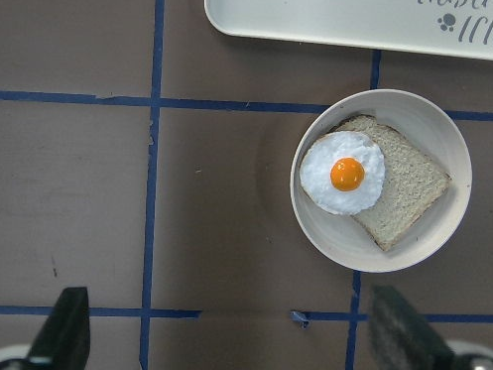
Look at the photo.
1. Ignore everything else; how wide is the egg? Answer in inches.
3.6
